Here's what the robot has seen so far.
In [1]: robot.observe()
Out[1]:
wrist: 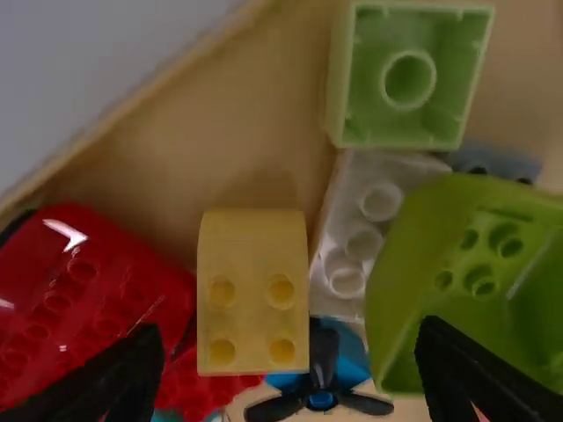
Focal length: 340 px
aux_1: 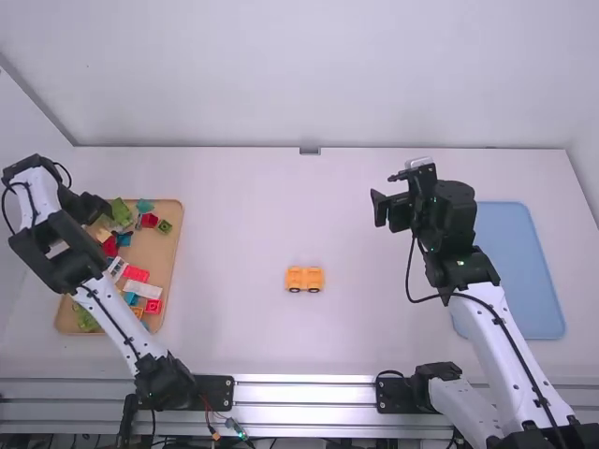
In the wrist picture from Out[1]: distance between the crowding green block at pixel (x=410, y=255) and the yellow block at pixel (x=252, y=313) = 0.05 m
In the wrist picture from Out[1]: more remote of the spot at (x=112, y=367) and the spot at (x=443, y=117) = The spot at (x=443, y=117)
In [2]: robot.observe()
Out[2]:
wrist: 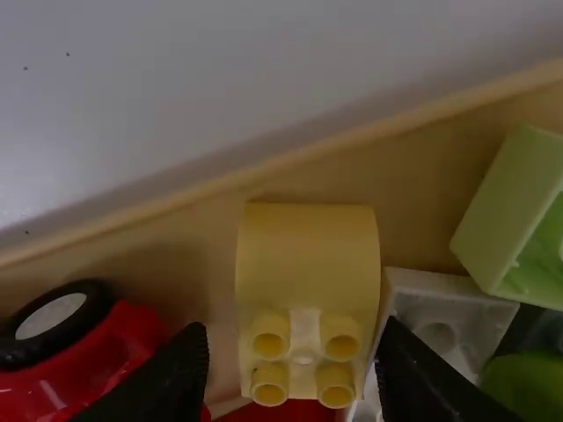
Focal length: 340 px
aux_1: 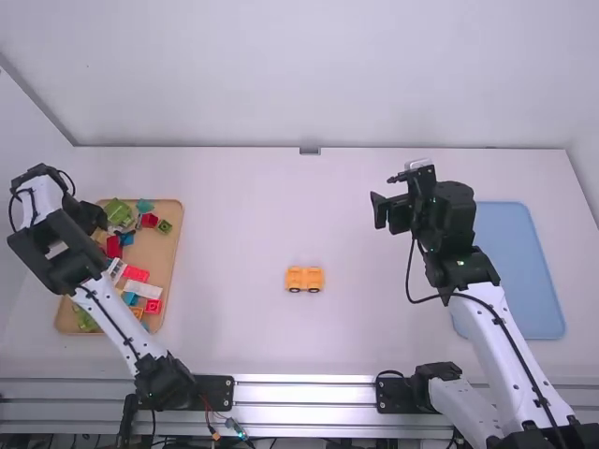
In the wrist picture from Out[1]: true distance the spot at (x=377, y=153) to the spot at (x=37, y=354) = 0.13 m
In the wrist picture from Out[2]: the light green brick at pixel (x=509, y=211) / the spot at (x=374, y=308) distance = 0.04 m
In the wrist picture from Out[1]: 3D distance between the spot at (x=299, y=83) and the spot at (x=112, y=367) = 0.09 m
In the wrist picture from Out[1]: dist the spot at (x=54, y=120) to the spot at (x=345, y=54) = 0.09 m
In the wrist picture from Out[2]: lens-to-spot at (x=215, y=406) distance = 0.13 m
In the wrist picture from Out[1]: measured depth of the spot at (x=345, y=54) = 0.08 m
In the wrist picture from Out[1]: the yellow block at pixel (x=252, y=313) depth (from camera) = 0.10 m
